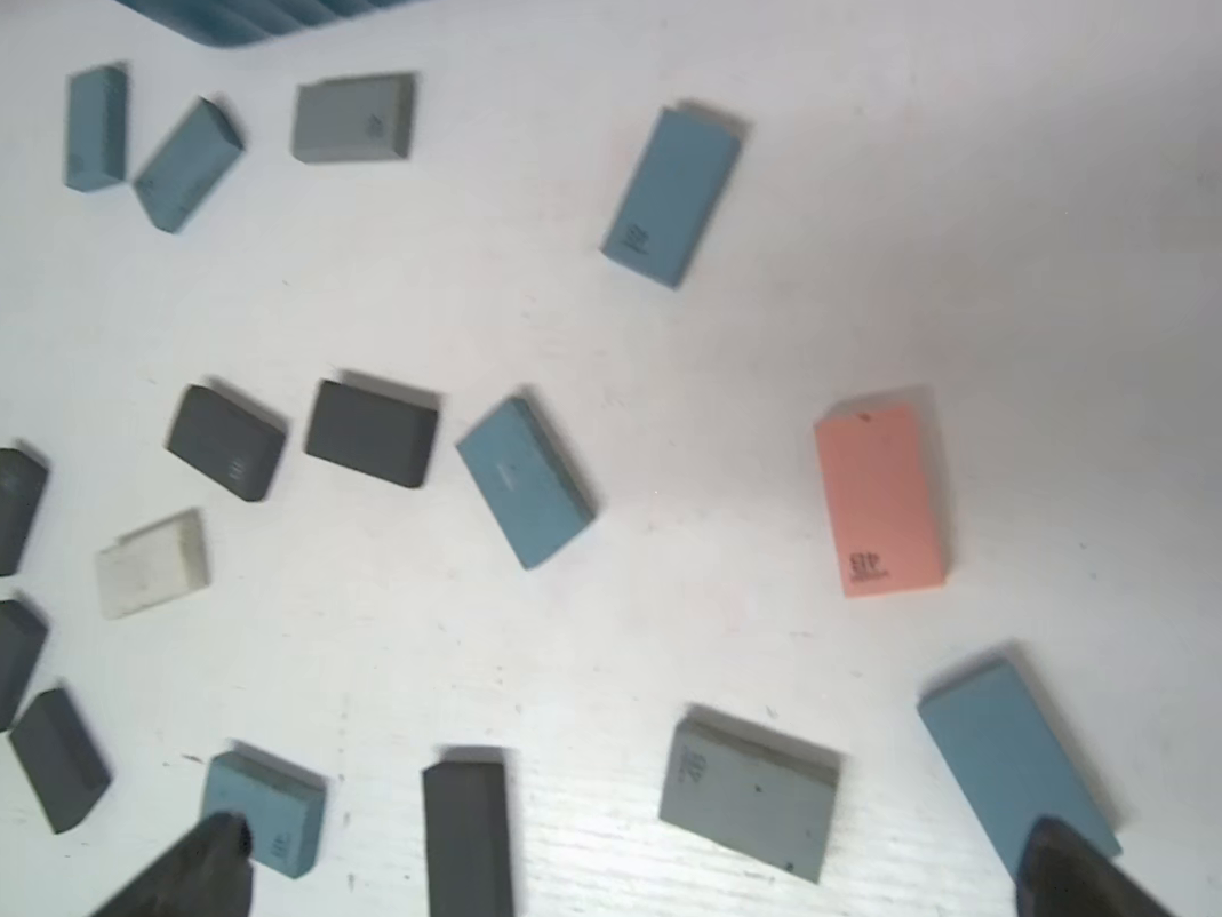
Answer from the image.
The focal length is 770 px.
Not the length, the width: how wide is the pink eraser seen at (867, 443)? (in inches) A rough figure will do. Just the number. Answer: 1
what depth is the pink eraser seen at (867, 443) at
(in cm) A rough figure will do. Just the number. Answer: 20
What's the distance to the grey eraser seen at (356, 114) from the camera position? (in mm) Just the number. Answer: 266
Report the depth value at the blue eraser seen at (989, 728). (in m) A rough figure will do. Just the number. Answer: 0.19
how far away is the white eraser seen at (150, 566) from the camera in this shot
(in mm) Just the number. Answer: 284
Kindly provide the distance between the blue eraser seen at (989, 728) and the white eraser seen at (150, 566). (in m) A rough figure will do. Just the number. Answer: 0.28
